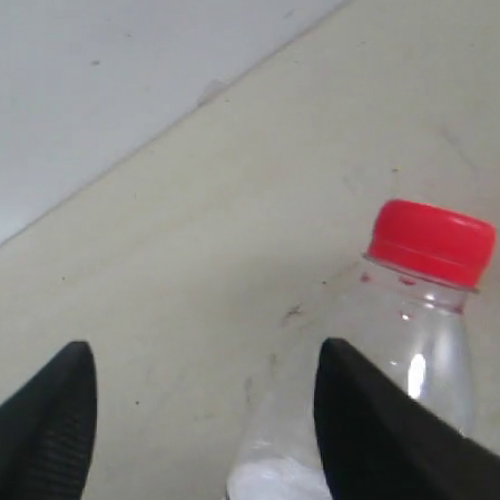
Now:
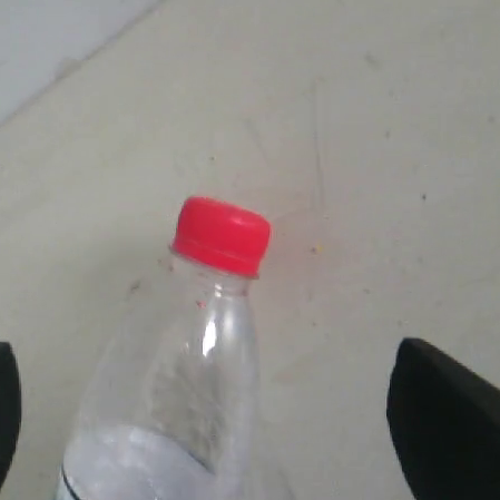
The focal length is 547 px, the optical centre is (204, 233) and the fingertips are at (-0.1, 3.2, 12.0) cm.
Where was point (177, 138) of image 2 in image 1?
[348, 152]
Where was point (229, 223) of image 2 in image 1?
[448, 223]
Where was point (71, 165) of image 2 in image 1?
[216, 187]
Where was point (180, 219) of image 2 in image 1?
[379, 223]
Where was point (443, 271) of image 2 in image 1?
out of view
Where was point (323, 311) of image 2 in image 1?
out of view
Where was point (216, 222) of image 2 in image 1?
[431, 222]
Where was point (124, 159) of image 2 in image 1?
[280, 178]
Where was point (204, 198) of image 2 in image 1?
[408, 201]
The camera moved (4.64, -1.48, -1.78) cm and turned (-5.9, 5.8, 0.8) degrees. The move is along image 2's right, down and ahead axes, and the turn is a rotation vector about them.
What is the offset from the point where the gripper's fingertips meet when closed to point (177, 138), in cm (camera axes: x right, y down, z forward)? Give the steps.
Match in image 1: (348, 152)
Lens distortion: small
Without the rotation = (348, 152) rotated by (5.9, -5.8, -0.8) degrees = (291, 94)
Shift in x = 291 - 177 = 114 px
Pixels from centre = 291 - 204 = 87 px
Depth = (focal length · move right - pixels from centre · move ahead) / shift = (547 · 4.64 - 87 · (-1.78)) / 114 = (2538.08 - (-154.86)) / 114 = 2692.94 / 114 = 23.6 cm
Right of the camera = (x - centre x) · depth / focal length = (177 - 204) · 23.6 / 547 = -1.2 cm
Down from the camera = (y - centre y) · depth / focal length = (138 - 233) · 23.6 / 547 = -4.1 cm
Offset = (right, down, depth) - fingertips = (-1.2, -4.1, 23.6) - (-0.1, 3.2, 12.0) = (-1.1, -7.3, 11.6) cm
Would closing now pinch that exact spot? no
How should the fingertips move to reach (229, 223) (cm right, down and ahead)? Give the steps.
Match in image 1: (448, 223)
Lens distortion: small
Without the rotation = (448, 223) rotated by (5.9, -5.8, -0.8) degrees = (385, 165)
Shift in x = 385 - 229 = 156 px
Pixels from centre = 385 - 204 = 181 px
Depth = (focal length · move right - pixels from centre · move ahead) / shift = (547 · 4.64 - 181 · (-1.78)) / 156 = (2538.08 - (-322.18)) / 156 = 2860.26 / 156 = 18.3 cm
Right of the camera = (x - centre x) · depth / focal length = (229 - 204) · 18.3 / 547 = 0.8 cm
Down from the camera = (y - centre y) · depth / focal length = (223 - 233) · 18.3 / 547 = -0.3 cm
Offset = (right, down, depth) - fingertips = (0.8, -0.3, 18.3) - (-0.1, 3.2, 12.0) = (0.9, -3.5, 6.3) cm
Would closing now pinch that exact spot? no
